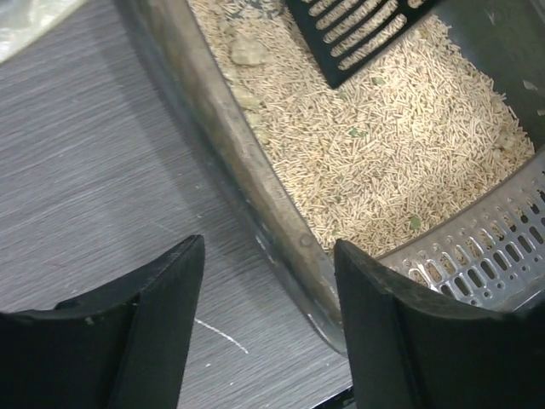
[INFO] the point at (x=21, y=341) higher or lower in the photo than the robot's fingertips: lower
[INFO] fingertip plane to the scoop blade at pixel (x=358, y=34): 0.16 m
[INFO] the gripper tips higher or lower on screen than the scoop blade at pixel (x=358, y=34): lower
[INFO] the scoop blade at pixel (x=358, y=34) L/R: right
